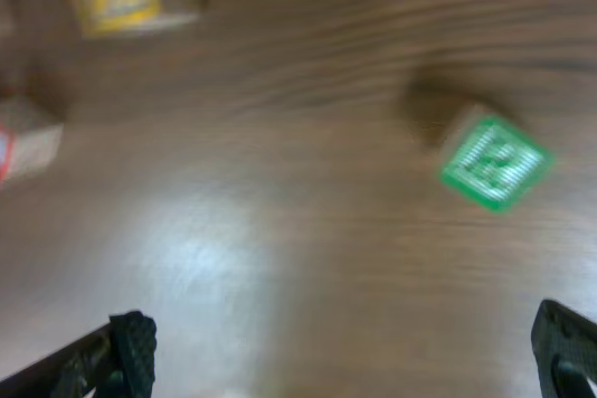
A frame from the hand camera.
- Sideways and up-down adjustment to point the claw at the green-bordered cube?
(A) left: 63 millimeters, up: 25 millimeters (B) left: 63 millimeters, down: 25 millimeters (C) right: 63 millimeters, up: 25 millimeters (D) right: 63 millimeters, down: 25 millimeters
- C
- How far should the end effector advance along its axis to be level with the green-bordered cube?
(A) 28 millimeters (B) 58 millimeters
- B
